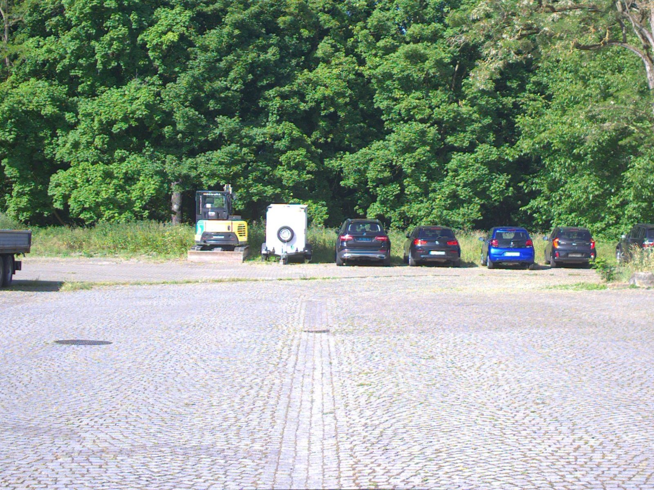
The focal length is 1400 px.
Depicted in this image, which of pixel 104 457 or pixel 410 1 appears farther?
pixel 410 1

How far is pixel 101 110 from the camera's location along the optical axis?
6066 centimetres

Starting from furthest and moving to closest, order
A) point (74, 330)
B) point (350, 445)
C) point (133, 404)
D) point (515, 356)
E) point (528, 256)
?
1. point (528, 256)
2. point (74, 330)
3. point (515, 356)
4. point (133, 404)
5. point (350, 445)

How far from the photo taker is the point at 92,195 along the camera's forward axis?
58.6 m

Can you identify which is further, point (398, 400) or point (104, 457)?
point (398, 400)

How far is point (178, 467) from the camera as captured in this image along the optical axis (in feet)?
29.2

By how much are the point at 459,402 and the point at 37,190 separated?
5070 centimetres

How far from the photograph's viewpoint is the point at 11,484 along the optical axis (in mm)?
8092

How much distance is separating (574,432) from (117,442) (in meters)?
3.30

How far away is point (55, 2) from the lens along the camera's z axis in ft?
207

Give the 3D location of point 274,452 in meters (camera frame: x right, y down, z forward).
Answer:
(-0.36, 1.42, 9.60)

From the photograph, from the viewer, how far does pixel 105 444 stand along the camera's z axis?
9681 millimetres

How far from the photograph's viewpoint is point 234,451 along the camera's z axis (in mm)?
9612

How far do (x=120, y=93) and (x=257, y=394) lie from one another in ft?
161

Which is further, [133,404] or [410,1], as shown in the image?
[410,1]

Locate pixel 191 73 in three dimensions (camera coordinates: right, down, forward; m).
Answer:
(-5.90, -7.45, 61.07)

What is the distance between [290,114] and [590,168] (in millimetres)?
16943

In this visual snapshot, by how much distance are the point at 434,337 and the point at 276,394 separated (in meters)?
7.50

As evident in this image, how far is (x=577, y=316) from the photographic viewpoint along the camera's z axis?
76.7 ft

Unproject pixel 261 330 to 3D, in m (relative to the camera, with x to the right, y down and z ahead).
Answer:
(-0.99, 1.29, 21.18)

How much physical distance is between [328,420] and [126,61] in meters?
51.3

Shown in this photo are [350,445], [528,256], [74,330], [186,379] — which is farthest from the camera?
[528,256]

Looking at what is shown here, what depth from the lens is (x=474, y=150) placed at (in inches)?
2657
